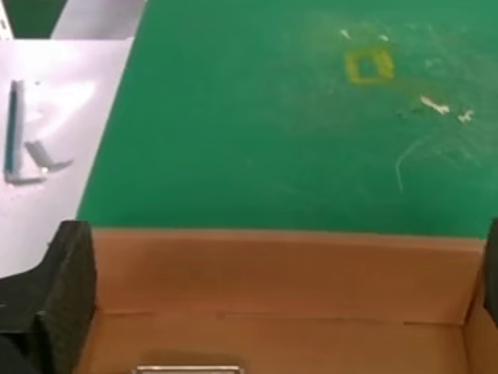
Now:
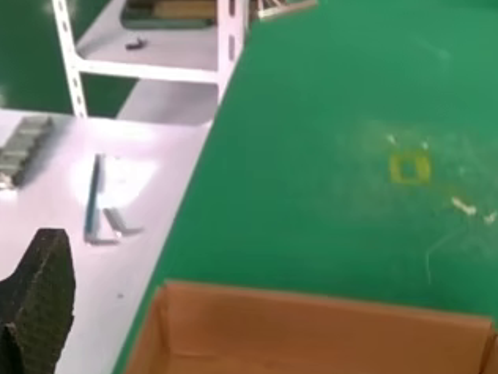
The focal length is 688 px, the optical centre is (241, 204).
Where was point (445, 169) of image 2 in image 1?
[409, 63]
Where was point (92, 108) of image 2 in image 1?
[18, 31]
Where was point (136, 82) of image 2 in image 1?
out of view
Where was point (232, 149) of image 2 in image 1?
[161, 60]
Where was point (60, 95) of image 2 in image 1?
out of view
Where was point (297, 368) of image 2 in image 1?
[255, 316]
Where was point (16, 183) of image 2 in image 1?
out of view
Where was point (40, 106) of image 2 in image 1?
out of view
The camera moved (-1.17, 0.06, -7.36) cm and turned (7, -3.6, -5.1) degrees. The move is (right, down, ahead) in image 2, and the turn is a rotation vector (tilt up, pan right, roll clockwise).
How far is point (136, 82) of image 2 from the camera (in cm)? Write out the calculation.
In image 1: out of view, so can't triangulate
Depth: about 206.9 cm
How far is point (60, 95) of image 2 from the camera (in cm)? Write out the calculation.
In image 1: out of view, so can't triangulate
Depth: about 211.7 cm
